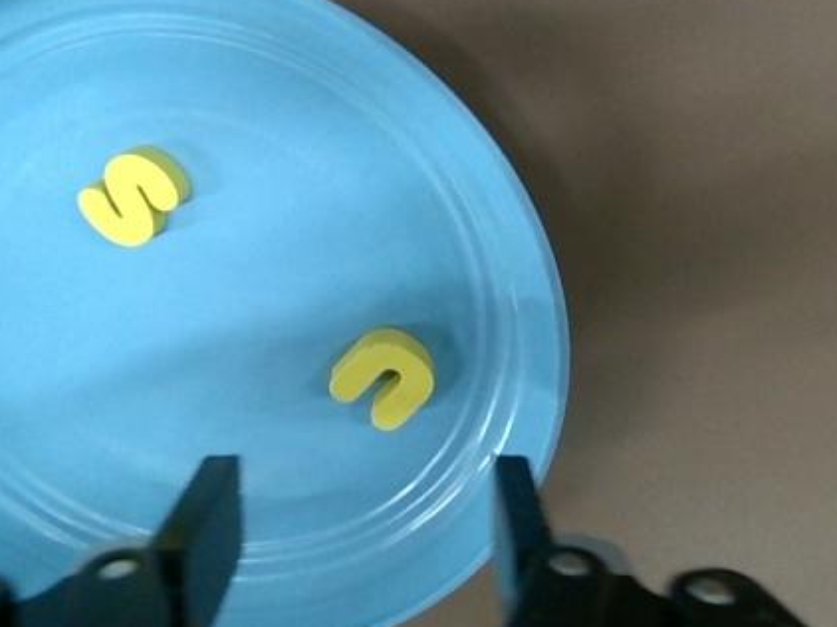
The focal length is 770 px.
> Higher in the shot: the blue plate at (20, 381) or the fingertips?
The blue plate at (20, 381).
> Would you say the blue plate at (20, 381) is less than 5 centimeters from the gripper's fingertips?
No.
